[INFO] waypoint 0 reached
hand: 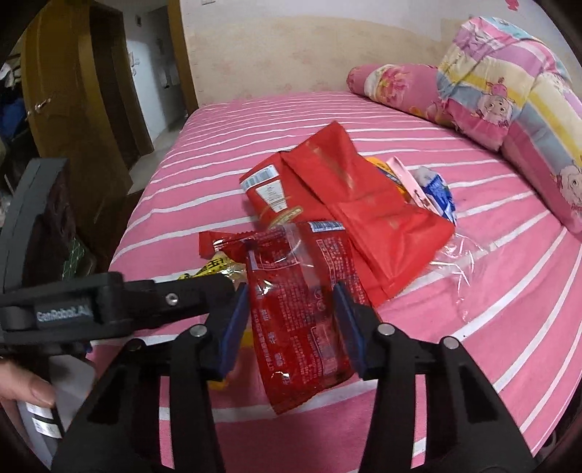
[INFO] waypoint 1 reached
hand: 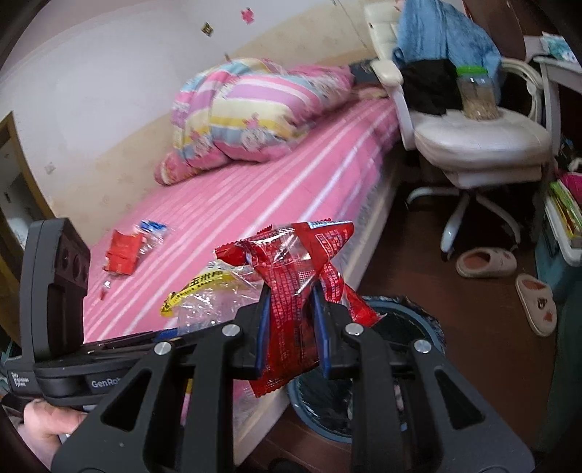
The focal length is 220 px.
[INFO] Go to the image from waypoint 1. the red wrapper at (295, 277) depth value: 4.3 in
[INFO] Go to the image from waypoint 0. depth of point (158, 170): 17.1 in
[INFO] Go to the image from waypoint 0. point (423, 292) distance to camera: 6.9 in
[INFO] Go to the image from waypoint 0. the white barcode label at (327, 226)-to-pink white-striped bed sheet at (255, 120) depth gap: 18.6 in
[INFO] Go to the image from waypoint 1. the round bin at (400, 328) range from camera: 15.0 in
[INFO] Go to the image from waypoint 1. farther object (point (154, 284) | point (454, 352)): point (454, 352)
